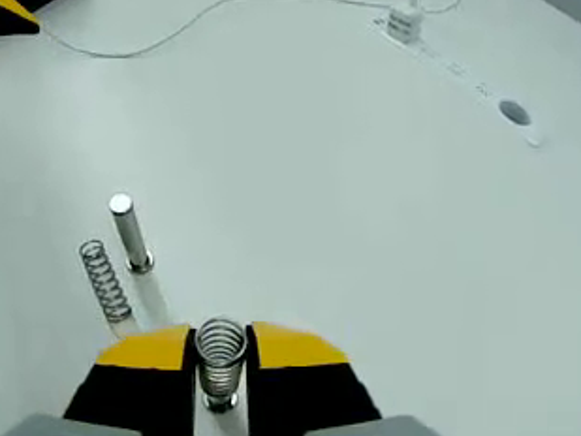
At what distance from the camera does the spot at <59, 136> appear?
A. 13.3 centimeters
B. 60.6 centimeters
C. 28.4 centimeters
C. 28.4 centimeters
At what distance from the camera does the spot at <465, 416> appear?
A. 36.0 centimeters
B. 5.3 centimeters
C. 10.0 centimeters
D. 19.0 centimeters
D. 19.0 centimeters
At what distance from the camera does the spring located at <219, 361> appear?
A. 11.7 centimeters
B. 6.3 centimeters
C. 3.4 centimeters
A. 11.7 centimeters
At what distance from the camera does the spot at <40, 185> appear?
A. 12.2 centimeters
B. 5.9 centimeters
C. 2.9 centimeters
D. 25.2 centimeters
D. 25.2 centimeters
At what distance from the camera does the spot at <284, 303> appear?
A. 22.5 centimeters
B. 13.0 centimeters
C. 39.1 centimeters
A. 22.5 centimeters
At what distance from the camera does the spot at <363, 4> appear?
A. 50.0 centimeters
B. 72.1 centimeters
A. 50.0 centimeters
